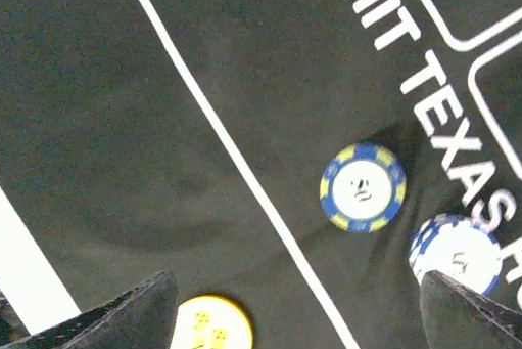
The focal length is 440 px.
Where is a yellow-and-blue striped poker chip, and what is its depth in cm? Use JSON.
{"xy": [363, 186], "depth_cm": 21.1}
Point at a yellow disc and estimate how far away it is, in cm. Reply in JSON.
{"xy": [212, 338], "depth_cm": 25.2}
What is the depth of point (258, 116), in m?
0.24
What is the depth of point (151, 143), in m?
0.24
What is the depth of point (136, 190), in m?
0.25
